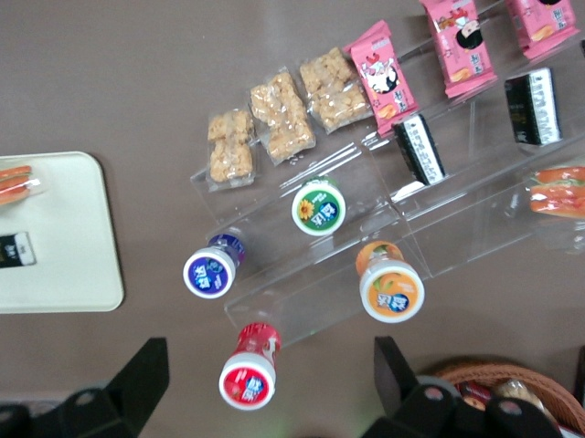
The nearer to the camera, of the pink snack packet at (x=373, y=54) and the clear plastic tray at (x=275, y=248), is the pink snack packet.
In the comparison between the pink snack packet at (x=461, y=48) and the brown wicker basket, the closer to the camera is the pink snack packet.
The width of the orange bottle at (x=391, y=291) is 52 mm.
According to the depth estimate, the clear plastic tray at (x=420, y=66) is 479 mm from the camera.
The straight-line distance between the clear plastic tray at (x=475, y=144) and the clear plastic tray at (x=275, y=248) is 329 mm.
